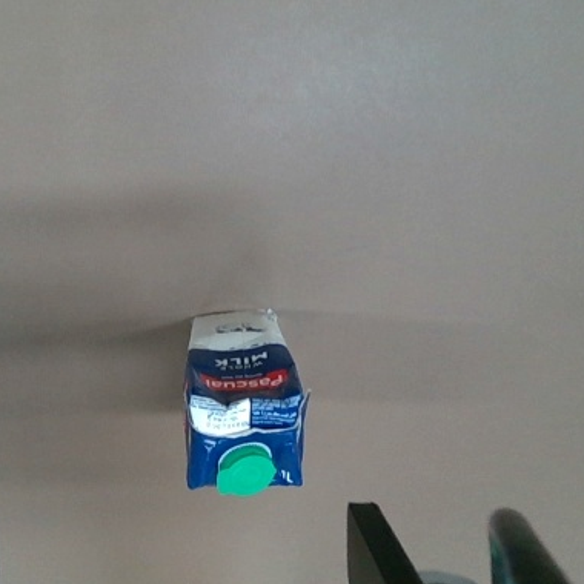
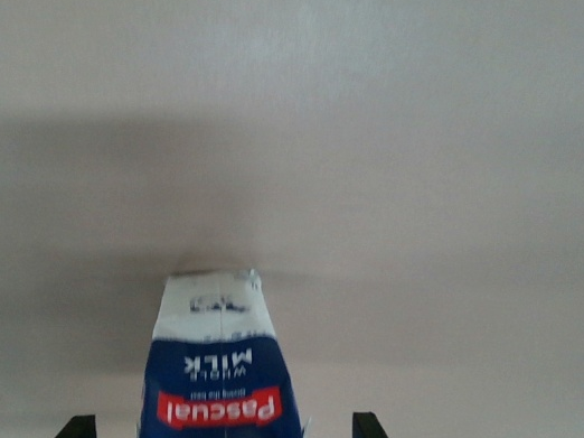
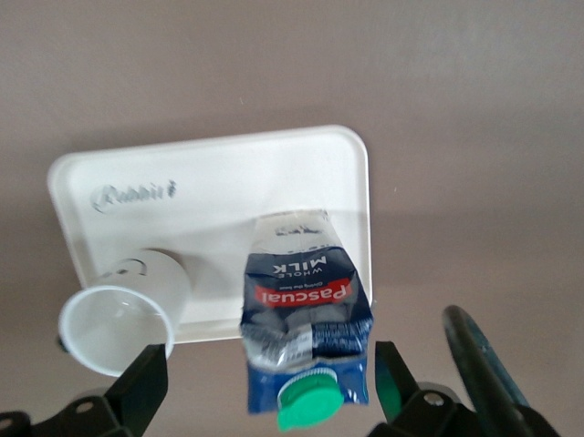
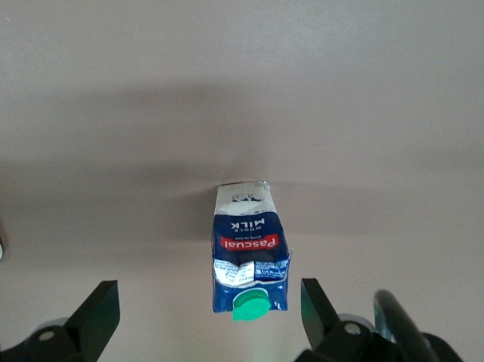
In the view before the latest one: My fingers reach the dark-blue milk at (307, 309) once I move 0.7 inches to the right, 0.4 inches up and 1.0 inches forward.
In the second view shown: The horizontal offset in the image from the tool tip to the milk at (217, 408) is 0.2 inches to the left.
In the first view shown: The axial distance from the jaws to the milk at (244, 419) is 6.7 inches.
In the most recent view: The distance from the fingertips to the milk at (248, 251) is 4.6 inches.
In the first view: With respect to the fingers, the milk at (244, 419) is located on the right.
